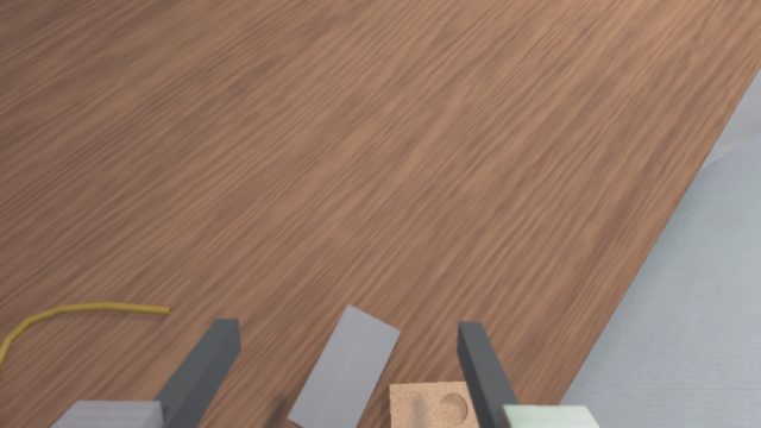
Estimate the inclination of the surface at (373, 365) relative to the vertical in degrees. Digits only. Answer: 90
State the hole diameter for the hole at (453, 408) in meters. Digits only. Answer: 0.025
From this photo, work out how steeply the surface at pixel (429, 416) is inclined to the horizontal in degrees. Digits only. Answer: 0
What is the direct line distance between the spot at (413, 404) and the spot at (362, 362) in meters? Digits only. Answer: 0.073
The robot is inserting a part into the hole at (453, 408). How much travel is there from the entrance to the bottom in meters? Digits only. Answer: 0.005
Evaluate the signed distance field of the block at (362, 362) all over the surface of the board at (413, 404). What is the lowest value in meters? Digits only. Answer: 0.011
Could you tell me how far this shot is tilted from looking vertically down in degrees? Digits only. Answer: 24
